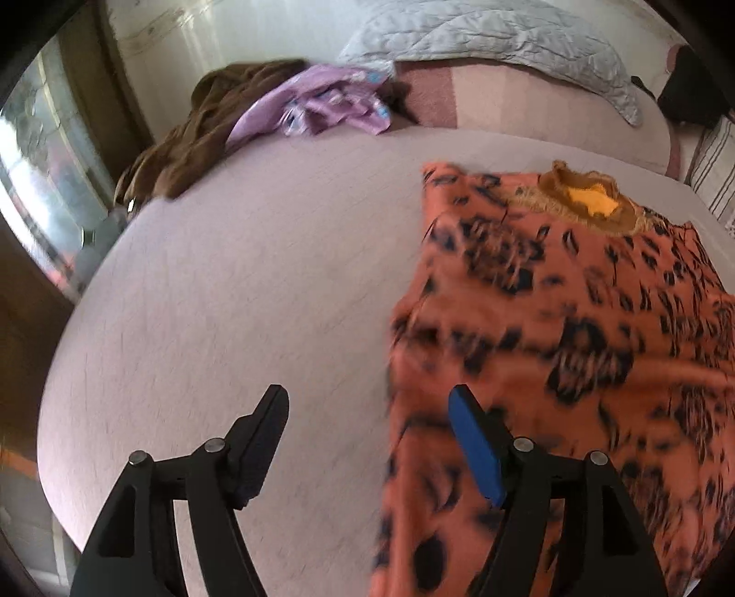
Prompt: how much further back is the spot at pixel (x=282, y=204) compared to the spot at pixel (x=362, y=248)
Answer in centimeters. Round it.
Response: By about 7 centimetres.

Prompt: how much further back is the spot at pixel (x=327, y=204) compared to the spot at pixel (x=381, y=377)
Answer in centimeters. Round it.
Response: By about 12 centimetres.

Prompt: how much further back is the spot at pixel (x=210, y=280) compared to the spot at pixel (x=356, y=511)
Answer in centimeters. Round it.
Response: By about 12 centimetres.

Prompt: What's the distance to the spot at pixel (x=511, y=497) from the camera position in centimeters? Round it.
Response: The camera is 6 centimetres from the spot at pixel (x=511, y=497).

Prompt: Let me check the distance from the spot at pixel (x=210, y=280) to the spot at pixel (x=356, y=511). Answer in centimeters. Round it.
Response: Roughly 21 centimetres in a straight line.

